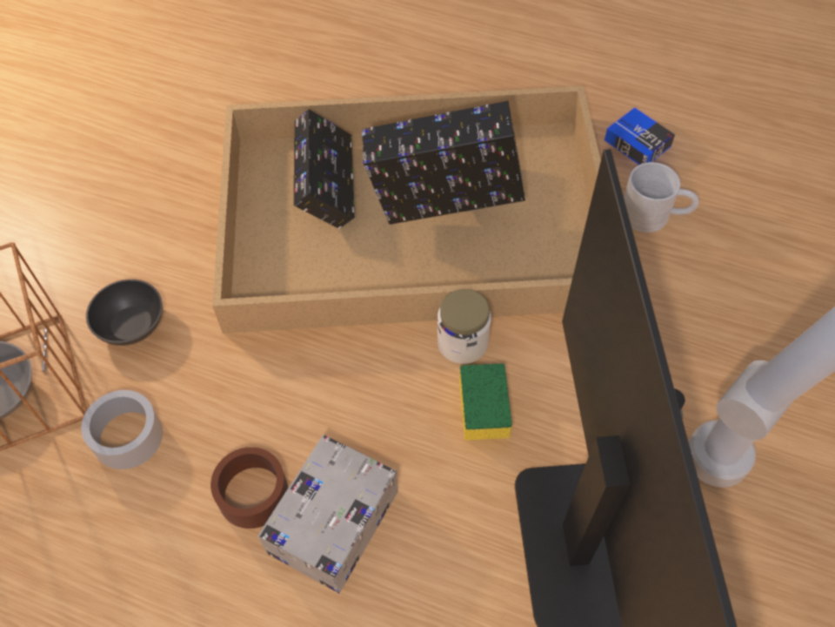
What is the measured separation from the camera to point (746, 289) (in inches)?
53.79

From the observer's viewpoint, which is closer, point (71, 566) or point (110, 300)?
point (71, 566)

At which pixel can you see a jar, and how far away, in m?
(464, 326), 1.224 m

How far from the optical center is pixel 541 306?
132.9 cm

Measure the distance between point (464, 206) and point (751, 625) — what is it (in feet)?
2.270

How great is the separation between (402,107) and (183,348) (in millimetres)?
543

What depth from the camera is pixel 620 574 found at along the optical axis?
977 mm

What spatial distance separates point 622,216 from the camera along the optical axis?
0.872 meters

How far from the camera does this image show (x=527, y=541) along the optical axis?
1148 mm

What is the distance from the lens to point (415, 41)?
1.674 metres

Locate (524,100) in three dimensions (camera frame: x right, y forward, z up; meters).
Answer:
(0.180, 1.504, 0.360)

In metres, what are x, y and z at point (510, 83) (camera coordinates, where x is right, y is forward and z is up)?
(0.168, 1.612, 0.417)

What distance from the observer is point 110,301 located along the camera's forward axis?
1344 mm

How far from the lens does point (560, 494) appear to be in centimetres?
118.2

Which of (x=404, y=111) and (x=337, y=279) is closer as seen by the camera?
(x=337, y=279)

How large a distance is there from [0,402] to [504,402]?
0.715m

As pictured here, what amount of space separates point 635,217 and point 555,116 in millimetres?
254

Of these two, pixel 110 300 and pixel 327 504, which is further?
pixel 110 300
